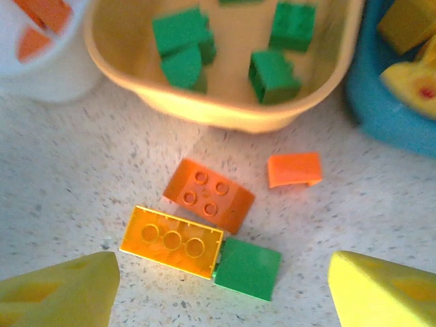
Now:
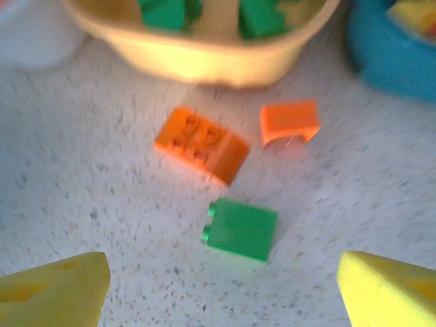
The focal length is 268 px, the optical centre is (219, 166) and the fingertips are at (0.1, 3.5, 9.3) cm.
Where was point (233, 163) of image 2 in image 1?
[240, 212]
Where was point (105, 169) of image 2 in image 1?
[117, 202]
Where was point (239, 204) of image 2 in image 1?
[244, 244]
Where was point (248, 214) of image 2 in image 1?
[254, 254]
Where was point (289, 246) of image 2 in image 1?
[290, 285]
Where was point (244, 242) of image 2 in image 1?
[249, 280]
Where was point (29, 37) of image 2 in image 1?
[52, 78]
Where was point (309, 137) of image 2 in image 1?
[312, 184]
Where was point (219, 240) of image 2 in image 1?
[225, 277]
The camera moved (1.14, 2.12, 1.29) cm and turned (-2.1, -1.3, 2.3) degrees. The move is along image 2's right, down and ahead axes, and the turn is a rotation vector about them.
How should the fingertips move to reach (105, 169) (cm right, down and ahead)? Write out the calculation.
In image 1: (117, 202)
Lens distortion: small
With the camera's turn undone = (117, 202) rotated by (2.1, 1.3, -2.3) degrees = (126, 196)
Shift in y = 196 - 169 = 27 px
Pixels from centre = 196 - 166 = 30 px
Depth = (focal length · move down - pixels from centre · move ahead) / shift = (268 · 2.12 - 30 · 1.29) / 27 = (568.16 - 38.7) / 27 = 529.46 / 27 = 19.6 cm
Right of the camera = (x - centre x) · depth / focal length = (105 - 219) · 19.6 / 268 = -8.3 cm
Down from the camera = (y - centre y) · depth / focal length = (169 - 166) · 19.6 / 268 = 0.2 cm
Offset = (right, down, depth) - fingertips = (-8.3, 0.2, 19.6) - (0.1, 3.5, 9.3) = (-8.4, -3.3, 10.3) cm
Would closing now pinch that exact spot? no
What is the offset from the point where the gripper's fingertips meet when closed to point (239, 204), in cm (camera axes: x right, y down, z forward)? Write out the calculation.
In image 1: (244, 244)
Lens distortion: small
With the camera's turn undone = (244, 244) rotated by (2.1, 1.3, -2.3) degrees = (253, 232)
Shift in y = 232 - 204 = 28 px
Pixels from centre = 232 - 166 = 66 px
Depth = (focal length · move down - pixels from centre · move ahead) / shift = (268 · 2.12 - 66 · 1.29) / 28 = (568.16 - 85.14) / 28 = 483.02 / 28 = 17.3 cm
Right of the camera = (x - centre x) · depth / focal length = (239 - 219) · 17.3 / 268 = 1.3 cm
Down from the camera = (y - centre y) · depth / focal length = (204 - 166) · 17.3 / 268 = 2.5 cm
Offset = (right, down, depth) - fingertips = (1.3, 2.5, 17.3) - (0.1, 3.5, 9.3) = (1.2, -1.0, 8.0) cm
Would closing now pinch that exact spot? no
